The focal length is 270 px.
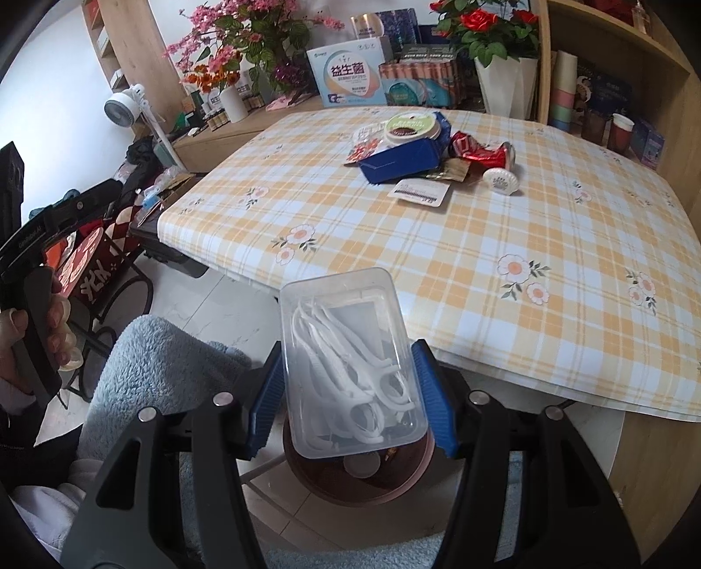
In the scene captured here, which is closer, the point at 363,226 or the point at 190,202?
the point at 363,226

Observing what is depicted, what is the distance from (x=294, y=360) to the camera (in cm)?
10.8

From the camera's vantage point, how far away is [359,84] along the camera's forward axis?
0.69m

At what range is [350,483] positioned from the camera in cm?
44.1

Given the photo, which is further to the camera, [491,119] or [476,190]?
[491,119]

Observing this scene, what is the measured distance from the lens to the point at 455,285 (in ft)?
0.85

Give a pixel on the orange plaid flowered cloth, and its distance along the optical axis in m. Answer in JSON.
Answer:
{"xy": [438, 228], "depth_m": 0.309}

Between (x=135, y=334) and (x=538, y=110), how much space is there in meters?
0.95

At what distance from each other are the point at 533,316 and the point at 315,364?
8.64 inches

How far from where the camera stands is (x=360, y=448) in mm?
91

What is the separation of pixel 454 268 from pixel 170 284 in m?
1.38

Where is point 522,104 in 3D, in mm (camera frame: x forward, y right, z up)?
(461, 424, 437)

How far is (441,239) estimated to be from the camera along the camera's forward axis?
298 mm

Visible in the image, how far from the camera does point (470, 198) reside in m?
0.33

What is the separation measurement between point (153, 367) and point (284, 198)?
0.34m

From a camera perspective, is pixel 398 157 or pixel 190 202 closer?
pixel 398 157

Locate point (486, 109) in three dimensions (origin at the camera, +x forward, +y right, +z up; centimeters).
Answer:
(55.7, 36.7, 46.6)

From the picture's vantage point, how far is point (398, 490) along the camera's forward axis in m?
0.32

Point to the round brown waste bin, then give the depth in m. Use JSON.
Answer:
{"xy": [316, 479], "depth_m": 0.376}
